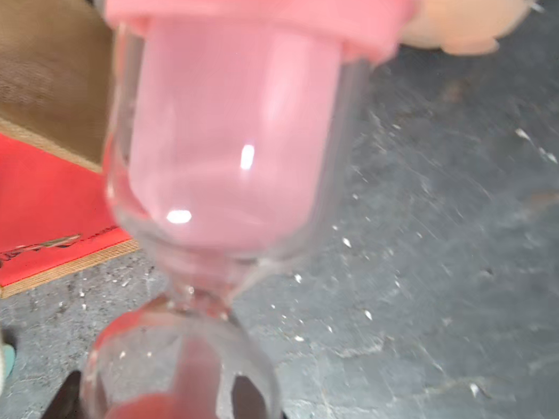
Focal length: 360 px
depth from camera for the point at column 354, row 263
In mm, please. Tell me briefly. The range from the camera to the point at column 354, row 263 is 347 millimetres.
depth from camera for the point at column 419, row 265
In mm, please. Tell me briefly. The range from the camera to the point at column 419, row 265 is 345 millimetres.
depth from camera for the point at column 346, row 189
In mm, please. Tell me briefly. The range from the camera to the point at column 346, row 189 is 354 millimetres.
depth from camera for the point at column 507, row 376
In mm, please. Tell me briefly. The range from the camera to the point at column 507, row 376 is 333 millimetres.
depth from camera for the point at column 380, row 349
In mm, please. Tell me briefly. The range from the camera to the point at column 380, row 349 is 338 millimetres.
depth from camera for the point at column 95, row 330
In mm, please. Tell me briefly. The range from the camera to the point at column 95, row 330 is 348 millimetres.
